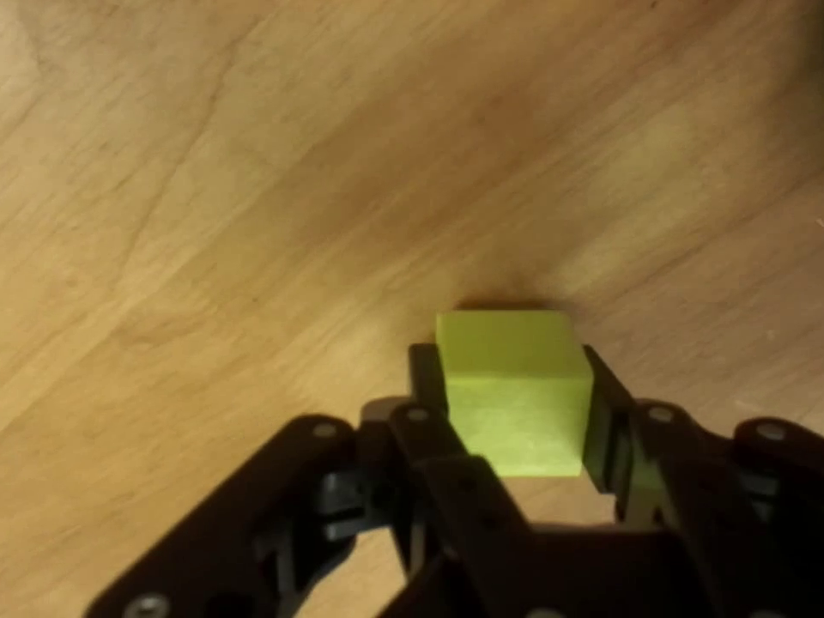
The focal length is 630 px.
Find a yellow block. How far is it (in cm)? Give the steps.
Position in the image: (514, 433)
Edges: (515, 310), (515, 477)
Span in pixels = 477 - 310 = 167 px
Actual span ≈ 4.3 cm
Depth = focal length · actual span / span in pixels = 630 · 4.3 / 167 = 16.2 cm
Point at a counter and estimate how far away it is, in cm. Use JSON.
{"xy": [90, 215], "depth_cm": 16.7}
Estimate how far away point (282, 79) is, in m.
0.153
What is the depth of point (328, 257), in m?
0.172
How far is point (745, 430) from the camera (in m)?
0.122
